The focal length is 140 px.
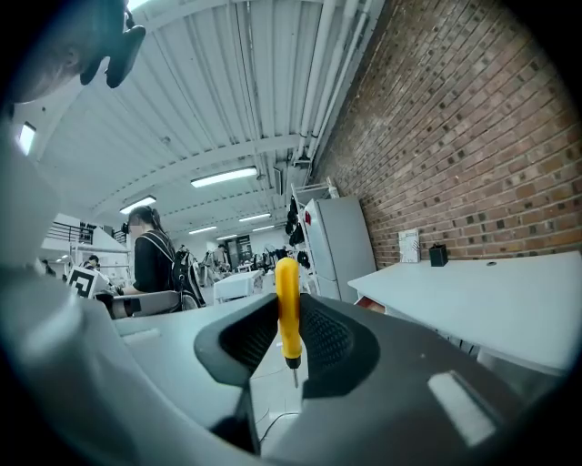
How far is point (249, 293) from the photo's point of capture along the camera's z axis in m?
1.818

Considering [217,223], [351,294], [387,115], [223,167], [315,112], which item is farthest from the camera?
[217,223]

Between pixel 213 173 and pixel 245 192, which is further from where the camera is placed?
pixel 245 192

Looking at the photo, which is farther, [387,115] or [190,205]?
[190,205]

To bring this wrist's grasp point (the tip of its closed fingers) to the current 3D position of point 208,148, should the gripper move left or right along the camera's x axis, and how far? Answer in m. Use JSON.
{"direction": "left", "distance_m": 1.321}

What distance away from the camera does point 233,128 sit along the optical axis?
166.5 centimetres

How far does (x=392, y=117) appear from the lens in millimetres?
739

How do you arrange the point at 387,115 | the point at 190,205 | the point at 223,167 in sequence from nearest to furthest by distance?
the point at 387,115
the point at 223,167
the point at 190,205

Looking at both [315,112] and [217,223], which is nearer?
[315,112]

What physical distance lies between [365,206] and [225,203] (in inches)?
142.25

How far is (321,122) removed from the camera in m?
1.443

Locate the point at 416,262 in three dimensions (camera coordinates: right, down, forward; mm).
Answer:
(932, 259, 783)

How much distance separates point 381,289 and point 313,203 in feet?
3.188

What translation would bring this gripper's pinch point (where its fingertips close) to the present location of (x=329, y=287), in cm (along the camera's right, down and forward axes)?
(42.1, 57.9, 124.8)

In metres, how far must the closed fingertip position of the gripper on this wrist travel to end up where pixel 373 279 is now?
0.976

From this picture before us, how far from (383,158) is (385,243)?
805 mm

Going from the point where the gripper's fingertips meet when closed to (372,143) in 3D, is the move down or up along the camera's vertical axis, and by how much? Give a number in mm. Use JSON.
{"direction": "up", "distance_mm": 838}

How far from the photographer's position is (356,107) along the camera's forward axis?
1049 millimetres

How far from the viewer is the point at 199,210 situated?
12.053 ft

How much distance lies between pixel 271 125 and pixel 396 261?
7.814ft

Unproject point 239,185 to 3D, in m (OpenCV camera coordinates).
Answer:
(-1.271, -1.056, 3.240)

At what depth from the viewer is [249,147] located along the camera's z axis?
1.970m

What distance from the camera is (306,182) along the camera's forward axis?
10.117 feet

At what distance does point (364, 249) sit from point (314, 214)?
0.650 meters

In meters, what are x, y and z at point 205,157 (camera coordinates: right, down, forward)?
(-1.379, -1.151, 1.894)

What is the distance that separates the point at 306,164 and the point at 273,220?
247.4cm

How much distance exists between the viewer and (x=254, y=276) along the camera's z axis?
2051 mm
